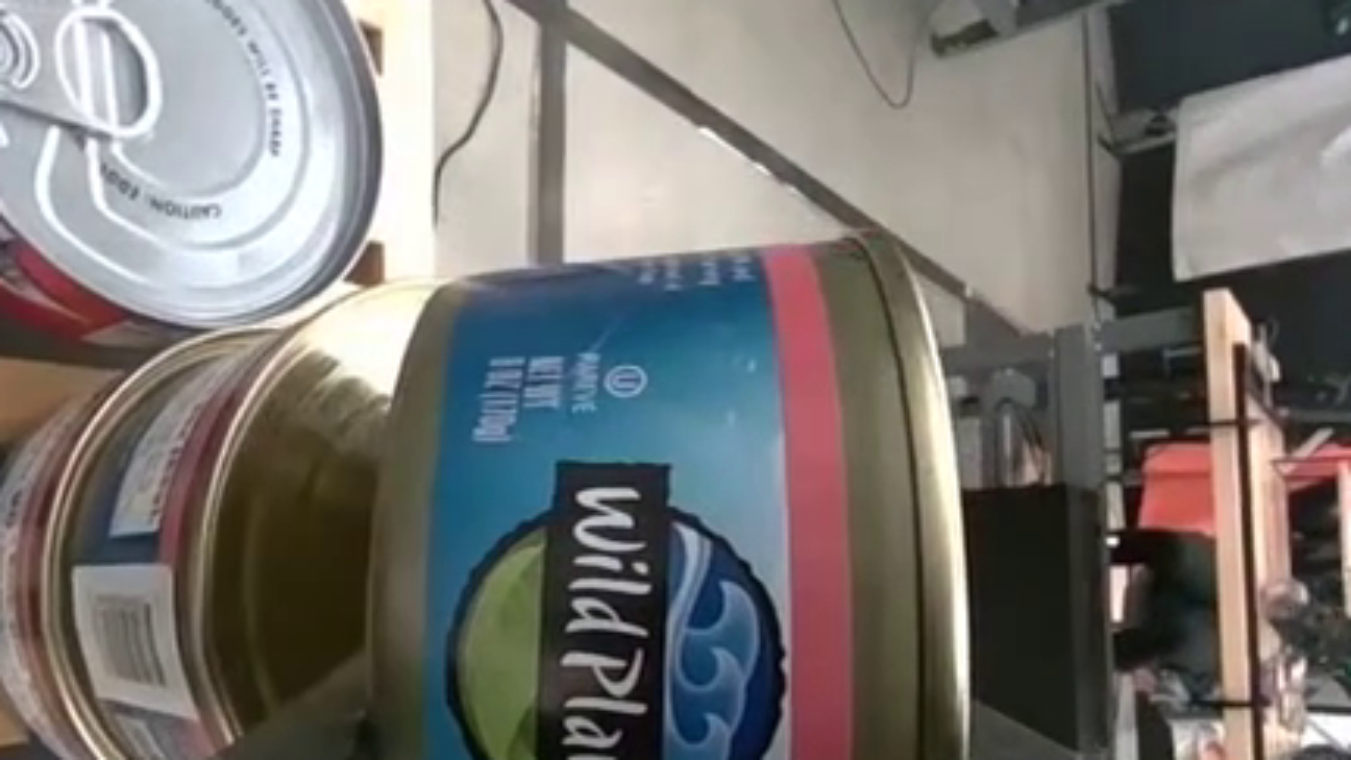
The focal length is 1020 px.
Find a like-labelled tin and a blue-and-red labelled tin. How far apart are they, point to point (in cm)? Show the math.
Like-labelled tin: pixel (139, 595), depth ≈ 12.6 cm
Blue-and-red labelled tin: pixel (652, 627), depth ≈ 7.6 cm
Difference across the image ≈ 5.8 cm
Depth difference = 12.6 − 7.6 = 5.0 cm
Distance = √(difference across the image² + depth difference²) = √(5.8² + 5.0²) = 7.7 cm
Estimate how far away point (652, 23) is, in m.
2.042
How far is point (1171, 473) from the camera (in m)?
2.681
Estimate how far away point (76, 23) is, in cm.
16.1
